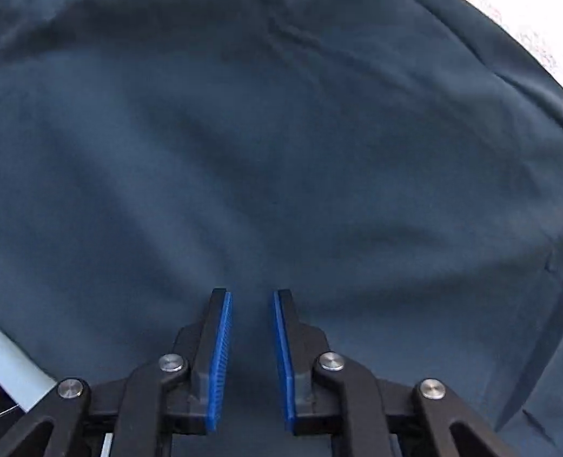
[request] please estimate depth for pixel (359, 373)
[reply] 3.0 inches, roughly.
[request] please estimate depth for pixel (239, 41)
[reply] 5.1 inches, roughly.
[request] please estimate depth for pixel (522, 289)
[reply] 4.5 inches, roughly.
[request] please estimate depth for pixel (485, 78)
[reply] 4.8 inches, roughly.
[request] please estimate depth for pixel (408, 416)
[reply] 2.6 inches, roughly.
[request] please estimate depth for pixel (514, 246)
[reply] 4.5 inches, roughly.
